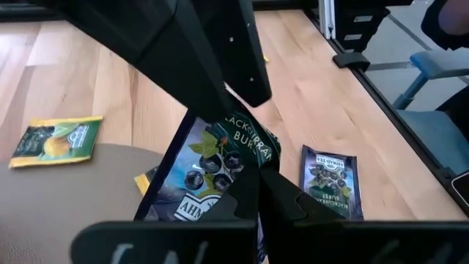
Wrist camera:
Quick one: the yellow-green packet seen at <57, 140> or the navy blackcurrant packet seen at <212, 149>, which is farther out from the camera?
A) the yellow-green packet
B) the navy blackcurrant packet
A
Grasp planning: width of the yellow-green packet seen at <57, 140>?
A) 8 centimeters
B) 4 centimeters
A
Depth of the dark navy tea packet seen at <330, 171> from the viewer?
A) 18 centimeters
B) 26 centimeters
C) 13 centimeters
B
